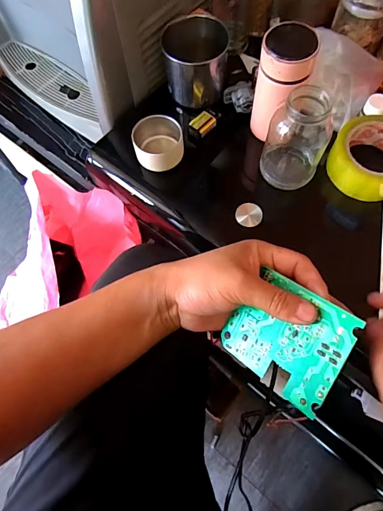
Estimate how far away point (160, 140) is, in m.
0.47
